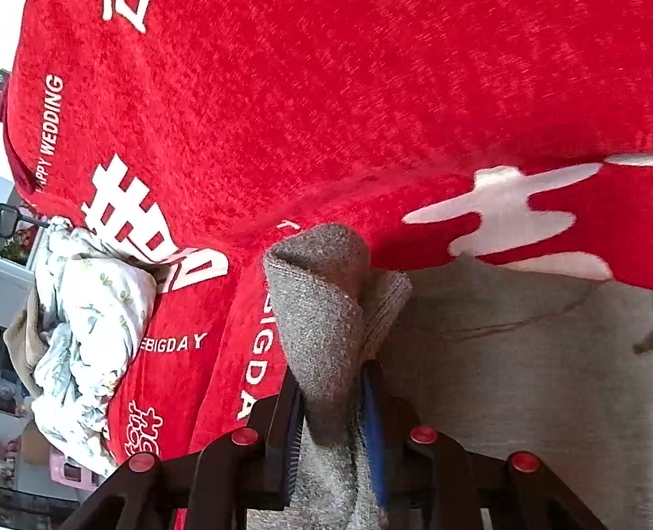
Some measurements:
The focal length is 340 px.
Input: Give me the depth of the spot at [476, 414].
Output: Around 177 mm.
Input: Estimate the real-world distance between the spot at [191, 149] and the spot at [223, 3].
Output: Around 160 mm.
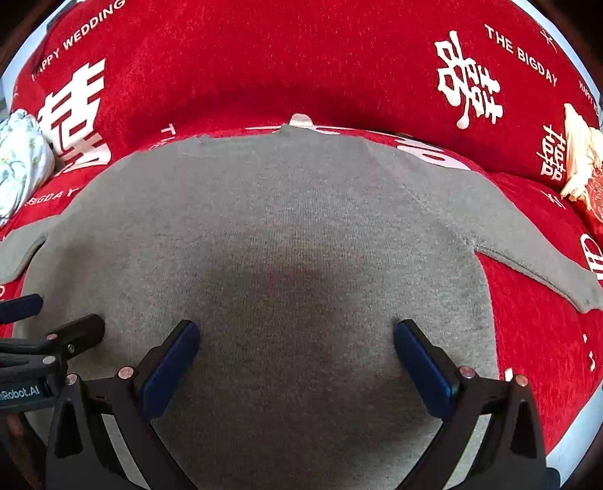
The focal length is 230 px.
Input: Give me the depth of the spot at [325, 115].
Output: Around 331 mm.
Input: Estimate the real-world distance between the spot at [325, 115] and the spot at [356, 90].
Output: Around 71 mm.
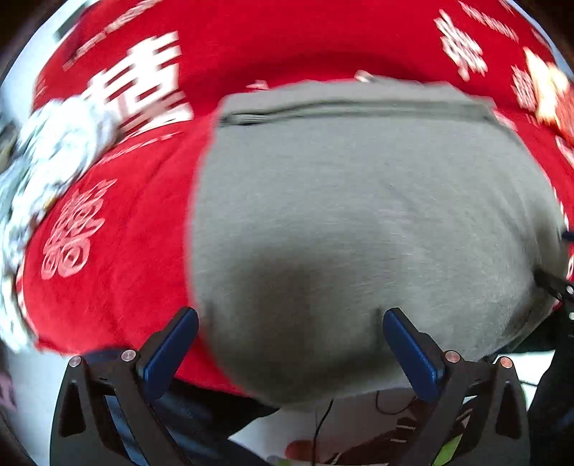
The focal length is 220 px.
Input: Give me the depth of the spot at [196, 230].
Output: Around 149 mm.
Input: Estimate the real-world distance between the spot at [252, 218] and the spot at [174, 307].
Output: Around 86 mm.
